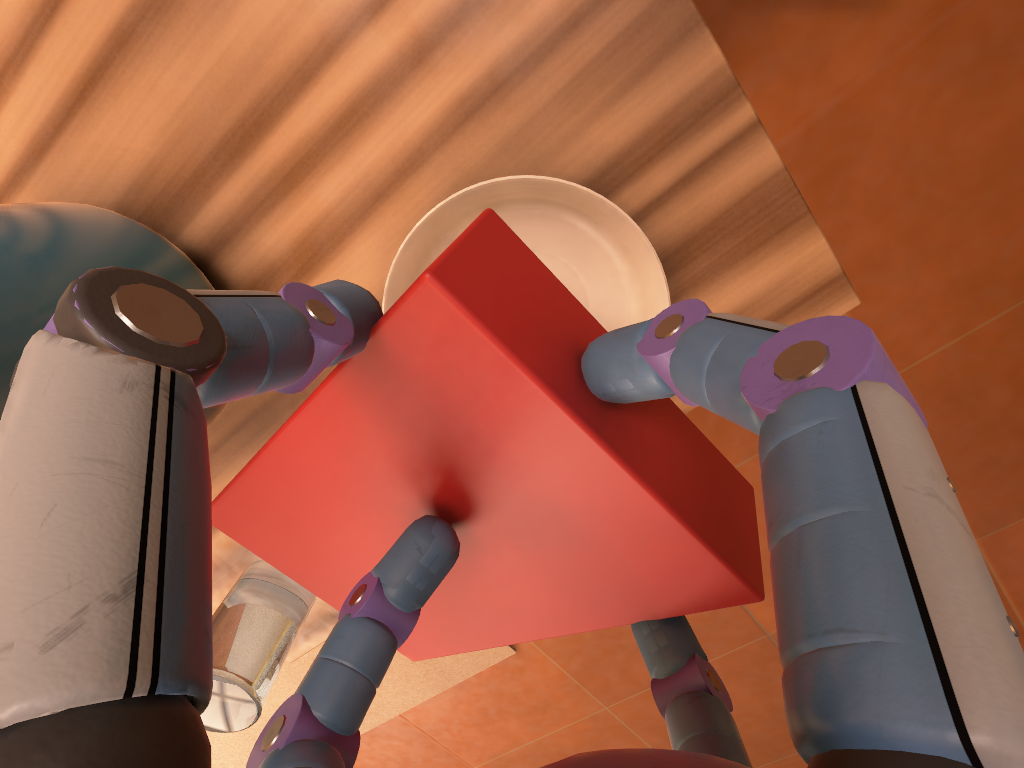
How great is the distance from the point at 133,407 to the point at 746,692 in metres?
1.83

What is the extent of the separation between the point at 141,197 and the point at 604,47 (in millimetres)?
311

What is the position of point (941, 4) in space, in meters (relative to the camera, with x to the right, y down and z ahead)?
(0.675, -0.597, 0.762)

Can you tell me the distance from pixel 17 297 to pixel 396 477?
18.2 centimetres

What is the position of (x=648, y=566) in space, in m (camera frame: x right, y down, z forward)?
(0.046, 0.062, 0.165)

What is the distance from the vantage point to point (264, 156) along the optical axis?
30.9 cm

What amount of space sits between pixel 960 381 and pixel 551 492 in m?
1.27

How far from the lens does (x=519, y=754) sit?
5.340 feet

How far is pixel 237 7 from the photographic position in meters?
0.28

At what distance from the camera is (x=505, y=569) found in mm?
194

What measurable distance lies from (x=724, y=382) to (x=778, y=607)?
45 millimetres

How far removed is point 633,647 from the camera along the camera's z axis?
139.2 centimetres

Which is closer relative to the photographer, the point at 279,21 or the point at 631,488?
the point at 631,488

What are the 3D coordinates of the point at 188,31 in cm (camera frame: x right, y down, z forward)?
(-18.9, -20.6, 28.3)

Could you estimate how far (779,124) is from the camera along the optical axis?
33.00 inches

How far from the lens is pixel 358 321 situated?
13.0 cm

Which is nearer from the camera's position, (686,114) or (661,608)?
(661,608)

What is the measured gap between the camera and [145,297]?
0.08 metres

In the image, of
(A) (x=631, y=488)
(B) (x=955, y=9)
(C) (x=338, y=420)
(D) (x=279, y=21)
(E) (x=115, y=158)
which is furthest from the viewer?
(B) (x=955, y=9)

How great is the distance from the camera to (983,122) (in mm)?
826

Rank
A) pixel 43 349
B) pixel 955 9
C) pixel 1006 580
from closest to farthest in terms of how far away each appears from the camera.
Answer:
pixel 43 349 → pixel 955 9 → pixel 1006 580

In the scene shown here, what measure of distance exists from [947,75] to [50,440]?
1.19 meters

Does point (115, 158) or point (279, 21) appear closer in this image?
point (279, 21)
